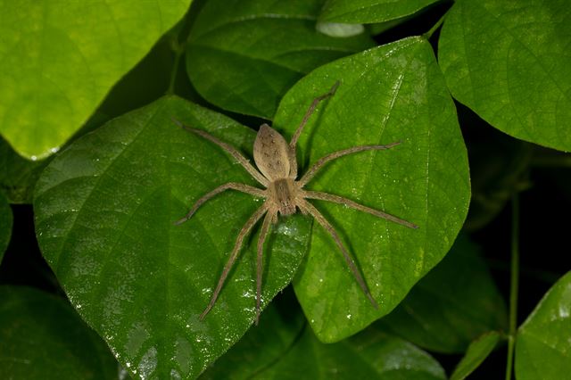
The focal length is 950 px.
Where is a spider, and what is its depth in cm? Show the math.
Location: (284, 194)
Edge pixels: (200, 315), (400, 142)
Span in the image = sqrt((400 - 200)**2 + (315 - 142)**2) = 264 px
Actual span ~ 5.7 cm
Depth = focal length * actual span / span in the image = 950 * 5.7 / 264 = 20.5 cm
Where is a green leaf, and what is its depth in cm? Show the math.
Location: (378, 179)
Edge pixels: (359, 329), (394, 43)
Span in the image = sqrt((394 - 359)**2 + (329 - 43)**2) = 288 px
Actual span ~ 5.8 cm
Depth = focal length * actual span / span in the image = 950 * 5.8 / 288 = 19.1 cm
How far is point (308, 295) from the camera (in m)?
0.191
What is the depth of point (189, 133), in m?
0.200
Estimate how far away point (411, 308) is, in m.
0.231
